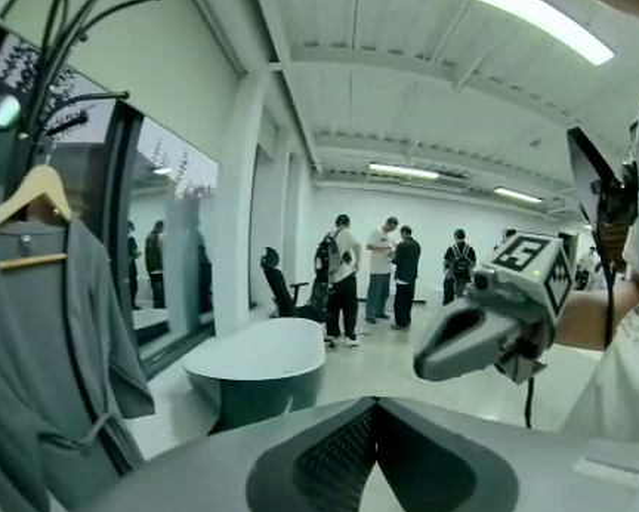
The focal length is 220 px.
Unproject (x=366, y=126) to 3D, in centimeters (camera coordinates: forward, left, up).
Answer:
(280.2, -54.1, 173.9)

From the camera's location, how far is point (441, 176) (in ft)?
11.687

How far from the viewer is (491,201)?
3633mm

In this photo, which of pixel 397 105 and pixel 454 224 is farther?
pixel 454 224

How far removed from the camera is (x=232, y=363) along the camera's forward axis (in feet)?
4.190

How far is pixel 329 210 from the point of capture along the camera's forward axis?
4370mm

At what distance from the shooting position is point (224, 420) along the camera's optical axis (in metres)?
0.872

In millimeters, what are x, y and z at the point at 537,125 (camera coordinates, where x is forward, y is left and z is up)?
(1642, -2291, 1647)

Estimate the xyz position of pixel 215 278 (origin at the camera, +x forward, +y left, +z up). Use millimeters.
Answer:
(1620, 759, -148)

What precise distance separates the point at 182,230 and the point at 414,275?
265.1 cm

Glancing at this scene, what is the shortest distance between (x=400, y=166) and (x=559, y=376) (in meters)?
3.518

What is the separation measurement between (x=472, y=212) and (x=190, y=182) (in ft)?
15.110

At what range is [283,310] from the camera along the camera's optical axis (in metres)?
2.086

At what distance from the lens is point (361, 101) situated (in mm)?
2292

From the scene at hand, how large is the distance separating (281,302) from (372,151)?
96.37 inches

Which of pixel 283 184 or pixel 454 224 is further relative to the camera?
pixel 454 224

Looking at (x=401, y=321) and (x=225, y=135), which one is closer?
(x=225, y=135)

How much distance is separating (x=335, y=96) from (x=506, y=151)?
2454mm

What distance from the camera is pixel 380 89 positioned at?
2.030 metres

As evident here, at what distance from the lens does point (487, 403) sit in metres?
1.170

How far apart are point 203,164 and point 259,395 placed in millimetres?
1429

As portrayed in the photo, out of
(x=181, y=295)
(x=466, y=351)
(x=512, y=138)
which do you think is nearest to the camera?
(x=466, y=351)

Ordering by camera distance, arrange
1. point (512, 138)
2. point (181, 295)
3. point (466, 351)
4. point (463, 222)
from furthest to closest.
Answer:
point (463, 222)
point (512, 138)
point (181, 295)
point (466, 351)
